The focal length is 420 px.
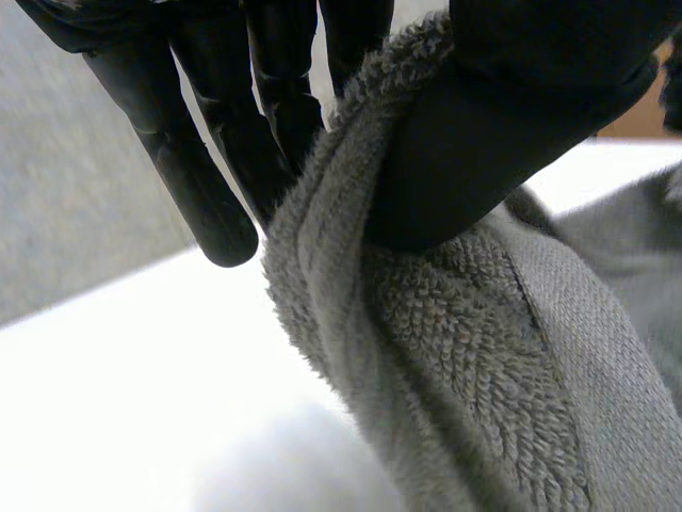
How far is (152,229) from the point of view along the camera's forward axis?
2.230 feet

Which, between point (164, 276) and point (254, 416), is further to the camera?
point (164, 276)

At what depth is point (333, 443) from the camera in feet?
0.932

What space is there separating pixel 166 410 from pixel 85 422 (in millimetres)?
77

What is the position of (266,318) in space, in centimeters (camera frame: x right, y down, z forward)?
(-7.9, 6.2, 44.4)

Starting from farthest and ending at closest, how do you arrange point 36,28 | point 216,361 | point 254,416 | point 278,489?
point 36,28 → point 216,361 → point 254,416 → point 278,489

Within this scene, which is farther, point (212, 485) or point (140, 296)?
point (140, 296)

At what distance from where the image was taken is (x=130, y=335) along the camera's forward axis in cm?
48.4

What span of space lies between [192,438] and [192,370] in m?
0.089

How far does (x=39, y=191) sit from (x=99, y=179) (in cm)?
7.7

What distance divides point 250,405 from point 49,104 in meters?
0.524

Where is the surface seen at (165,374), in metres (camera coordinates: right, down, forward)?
(-0.166, 0.109, 0.393)

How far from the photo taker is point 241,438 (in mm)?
300

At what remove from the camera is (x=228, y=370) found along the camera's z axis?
1.235 feet

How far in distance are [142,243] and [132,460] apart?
1.460 ft

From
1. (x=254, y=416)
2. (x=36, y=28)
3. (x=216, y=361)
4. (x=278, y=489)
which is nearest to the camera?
(x=278, y=489)

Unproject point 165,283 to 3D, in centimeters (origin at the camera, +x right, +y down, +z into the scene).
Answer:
(-25.4, 3.4, 60.1)

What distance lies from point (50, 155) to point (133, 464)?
485 mm

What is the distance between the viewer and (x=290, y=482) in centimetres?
26.2

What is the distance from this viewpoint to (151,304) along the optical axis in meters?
0.547

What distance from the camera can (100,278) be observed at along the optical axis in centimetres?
65.6

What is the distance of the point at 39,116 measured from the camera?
56.6 centimetres

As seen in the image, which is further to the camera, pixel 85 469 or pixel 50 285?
pixel 50 285
